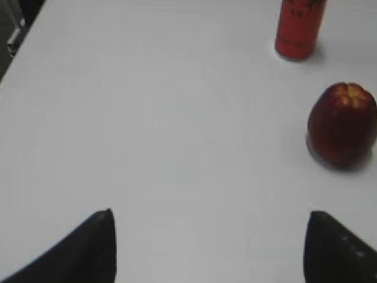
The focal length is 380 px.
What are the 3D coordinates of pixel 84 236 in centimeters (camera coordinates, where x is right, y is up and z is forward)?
(-2.7, -2.5, 9.9)

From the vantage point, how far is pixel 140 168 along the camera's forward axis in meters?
0.427

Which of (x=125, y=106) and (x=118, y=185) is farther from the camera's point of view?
(x=125, y=106)

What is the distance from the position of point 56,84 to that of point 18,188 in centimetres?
16.1

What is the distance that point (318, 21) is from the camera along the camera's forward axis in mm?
490

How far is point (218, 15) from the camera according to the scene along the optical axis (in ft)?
1.994

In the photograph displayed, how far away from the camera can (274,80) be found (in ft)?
1.677

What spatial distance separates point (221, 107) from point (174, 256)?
0.666 feet

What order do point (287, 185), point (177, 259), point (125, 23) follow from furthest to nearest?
1. point (125, 23)
2. point (287, 185)
3. point (177, 259)

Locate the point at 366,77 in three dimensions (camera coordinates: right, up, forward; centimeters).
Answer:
(24.3, 8.7, 51.1)

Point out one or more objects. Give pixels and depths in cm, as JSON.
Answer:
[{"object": "dark red fruit", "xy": [343, 125], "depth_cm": 38.4}, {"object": "red can", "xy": [303, 11], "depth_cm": 47.1}]

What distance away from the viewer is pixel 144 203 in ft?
1.311

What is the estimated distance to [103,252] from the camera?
10.8 centimetres

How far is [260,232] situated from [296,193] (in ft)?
0.207

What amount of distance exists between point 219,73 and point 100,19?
221 mm

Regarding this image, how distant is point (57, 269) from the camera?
3.34 inches

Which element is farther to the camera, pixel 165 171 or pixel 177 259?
pixel 165 171

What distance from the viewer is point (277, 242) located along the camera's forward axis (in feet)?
1.207
